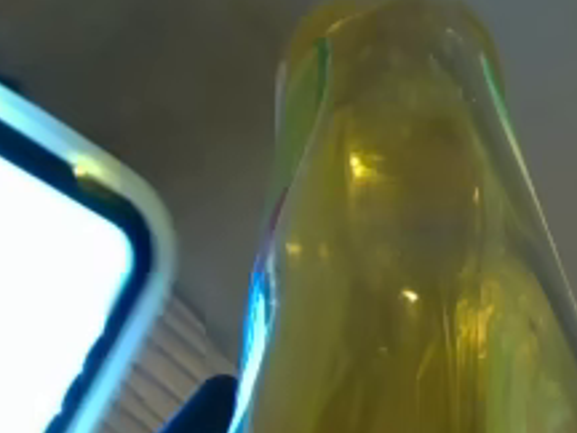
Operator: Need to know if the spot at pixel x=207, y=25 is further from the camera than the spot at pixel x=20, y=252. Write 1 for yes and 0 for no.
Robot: 1
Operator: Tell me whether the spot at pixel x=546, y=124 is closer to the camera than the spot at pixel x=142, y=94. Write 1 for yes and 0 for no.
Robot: 1
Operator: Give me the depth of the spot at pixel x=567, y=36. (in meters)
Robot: 0.213
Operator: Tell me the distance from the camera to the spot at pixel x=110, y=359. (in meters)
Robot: 0.222
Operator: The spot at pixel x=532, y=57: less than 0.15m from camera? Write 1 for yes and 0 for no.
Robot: 0
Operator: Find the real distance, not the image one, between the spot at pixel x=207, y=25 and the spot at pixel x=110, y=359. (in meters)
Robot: 0.100
